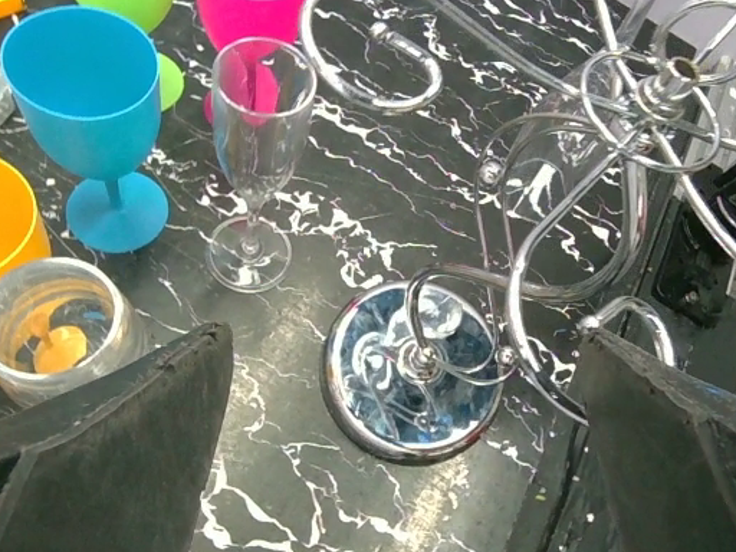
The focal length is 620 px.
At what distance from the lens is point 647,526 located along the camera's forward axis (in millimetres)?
105

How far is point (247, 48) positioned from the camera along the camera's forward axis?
338mm

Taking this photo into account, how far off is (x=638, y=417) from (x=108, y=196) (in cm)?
47.8

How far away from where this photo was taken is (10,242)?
1.241 ft

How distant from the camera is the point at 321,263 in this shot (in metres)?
0.523

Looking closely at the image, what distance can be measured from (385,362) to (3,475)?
1.343ft

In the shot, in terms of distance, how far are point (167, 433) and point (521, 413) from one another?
0.428 metres

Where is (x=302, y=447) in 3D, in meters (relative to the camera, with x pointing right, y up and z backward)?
(-0.046, -0.124, -0.457)

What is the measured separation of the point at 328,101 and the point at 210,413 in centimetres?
50.0

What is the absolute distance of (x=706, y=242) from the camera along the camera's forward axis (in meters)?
0.593

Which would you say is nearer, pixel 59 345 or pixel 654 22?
pixel 59 345

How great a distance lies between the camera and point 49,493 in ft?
0.258

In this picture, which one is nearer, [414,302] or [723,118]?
[414,302]

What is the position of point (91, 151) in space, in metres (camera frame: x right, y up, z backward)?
(-0.163, 0.074, -0.377)

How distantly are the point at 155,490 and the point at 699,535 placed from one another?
0.285ft

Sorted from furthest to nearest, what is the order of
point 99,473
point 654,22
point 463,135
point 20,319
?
point 654,22 → point 463,135 → point 20,319 → point 99,473

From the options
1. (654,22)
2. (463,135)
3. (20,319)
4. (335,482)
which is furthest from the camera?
(654,22)

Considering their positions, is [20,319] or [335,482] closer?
[20,319]

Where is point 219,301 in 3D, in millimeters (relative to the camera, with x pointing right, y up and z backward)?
(-114, -19, -492)

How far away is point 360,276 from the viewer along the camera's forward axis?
1.725 ft

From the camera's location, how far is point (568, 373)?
523mm

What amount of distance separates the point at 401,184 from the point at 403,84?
0.122 meters

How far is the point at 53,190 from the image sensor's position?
0.502 metres
